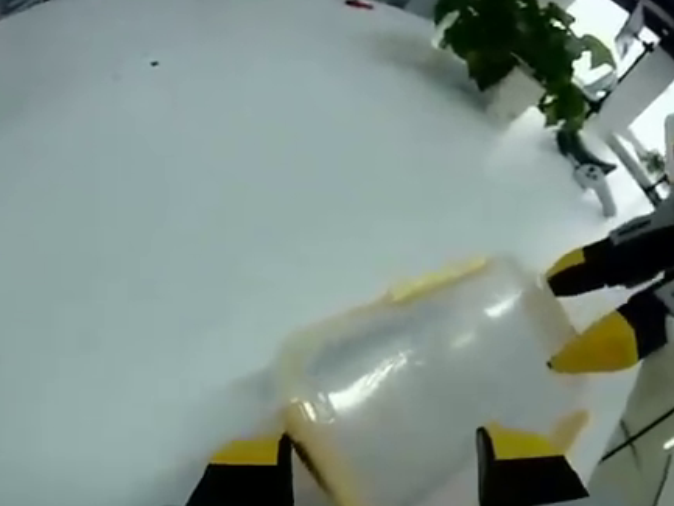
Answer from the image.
direct distance the potted plant at pixel (511,30)–the spot at pixel (459,442): 573 millimeters
range the white table at pixel (145,186) to the spot at pixel (444,204): 270 millimeters
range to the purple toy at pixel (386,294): No purple toy in view
